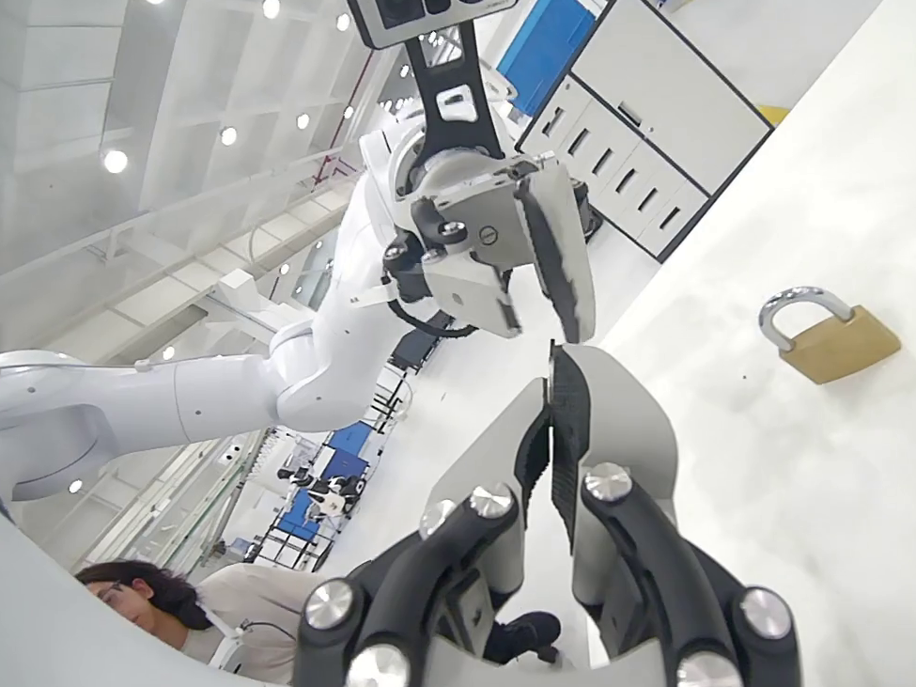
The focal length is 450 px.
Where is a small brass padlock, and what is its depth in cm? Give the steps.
Pixel: (829, 333)
Edges: (797, 370), (849, 304)
Span in pixels = √((849 − 797)² + (370 − 304)²) = 84 px
Actual span ≈ 4.2 cm
Distance from the camera = focal length × actual span ÷ span in pixels = 450 × 4.2 ÷ 84 = 22.5 cm
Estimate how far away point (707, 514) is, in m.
0.253
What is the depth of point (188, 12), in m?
3.112
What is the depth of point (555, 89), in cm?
166.2
